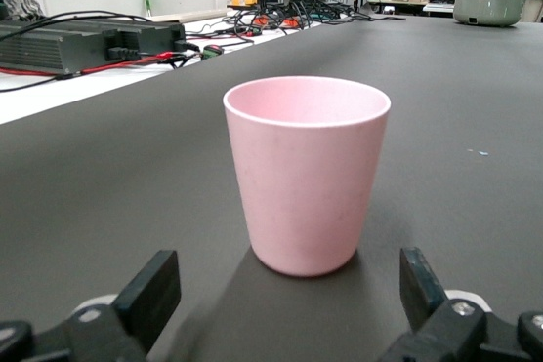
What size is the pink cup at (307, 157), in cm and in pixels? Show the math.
Real size ≈ 10.1 cm
Opposite edges: (307, 77), (307, 275)
Size in the image = 275 − 77 = 198 px
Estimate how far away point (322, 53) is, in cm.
76.2
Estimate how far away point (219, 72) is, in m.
0.581
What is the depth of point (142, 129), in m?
0.357
